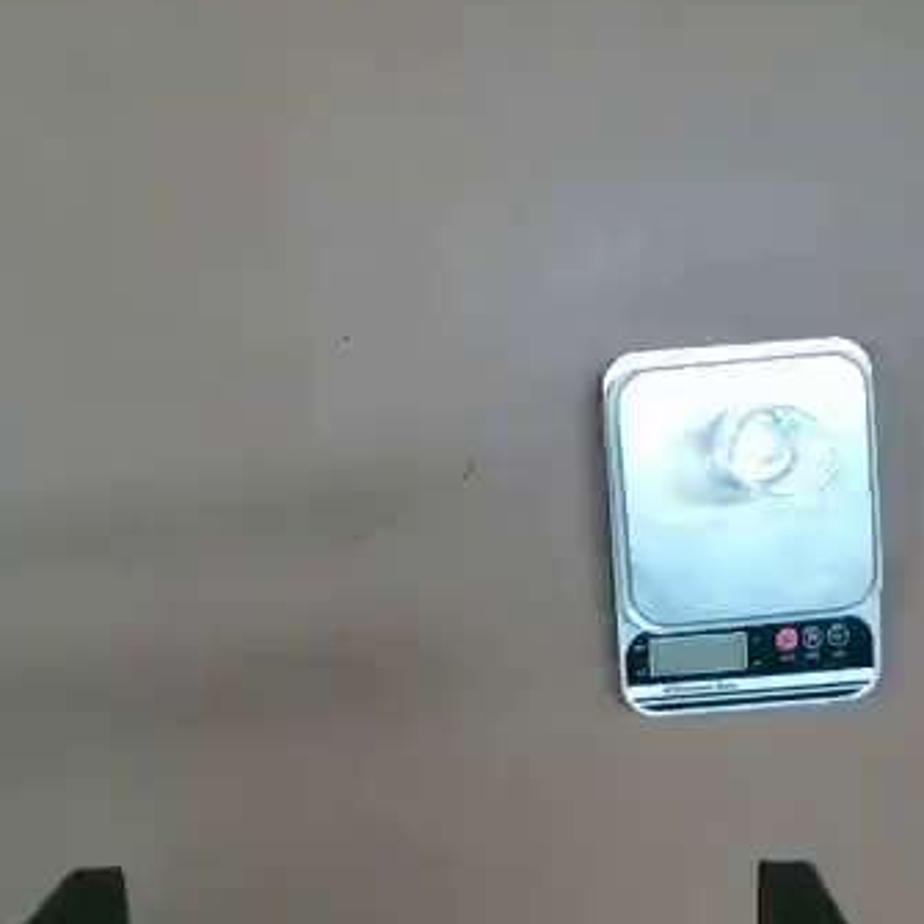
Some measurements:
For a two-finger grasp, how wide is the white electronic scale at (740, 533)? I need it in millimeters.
147 millimeters wide.
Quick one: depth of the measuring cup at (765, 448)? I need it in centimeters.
57 centimeters or so.
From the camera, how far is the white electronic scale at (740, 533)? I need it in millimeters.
Looks like 578 millimeters.
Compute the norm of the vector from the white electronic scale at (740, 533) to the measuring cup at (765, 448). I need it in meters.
Straight line: 0.05 meters.
